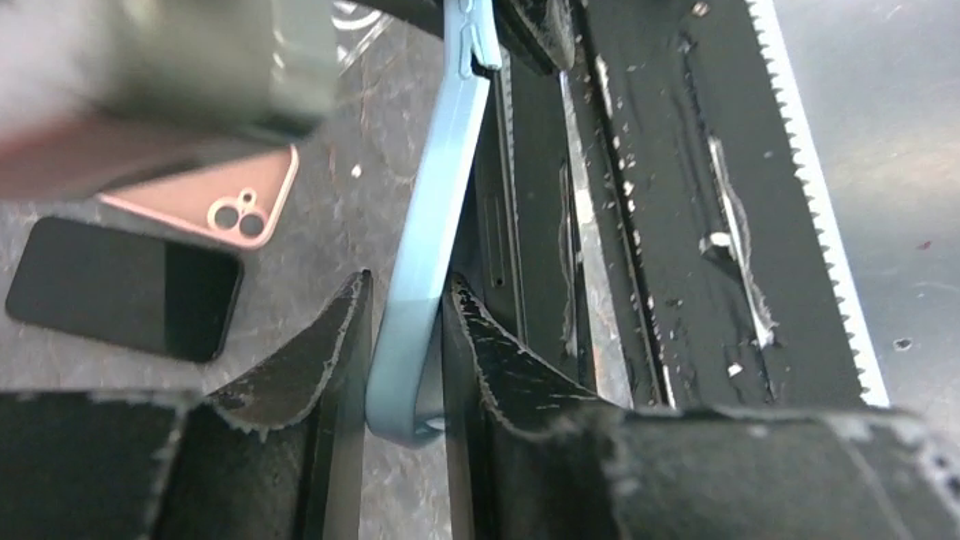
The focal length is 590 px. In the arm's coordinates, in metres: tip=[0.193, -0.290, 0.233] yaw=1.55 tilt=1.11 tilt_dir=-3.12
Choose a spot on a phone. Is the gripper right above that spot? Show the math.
Phone: pixel (133, 290)
Spot straight below the gripper: (407, 287)
Error right in the image ≈ -0.194 m
Error up in the image ≈ 0.022 m
Image right, in the arm's axes = (cos(yaw), sin(yaw)) = (cos(1.55), sin(1.55)) = (0.021, 1.000)
Image up, in the arm's axes = (-sin(yaw), cos(yaw)) = (-1.000, 0.021)
Move = error right · image right + error up · image up = -0.194 · (0.021, 1.000) + 0.022 · (-1.000, 0.021) = (-0.026, -0.194) m
New position = tip + move = (0.193, -0.290) + (-0.026, -0.194) = (0.167, -0.484) m
Length of the move = √((-0.026)² + (-0.194)²) = 0.196 m
Lined up (within 0.02 m)? 0.196 ≥ 0.02, so no
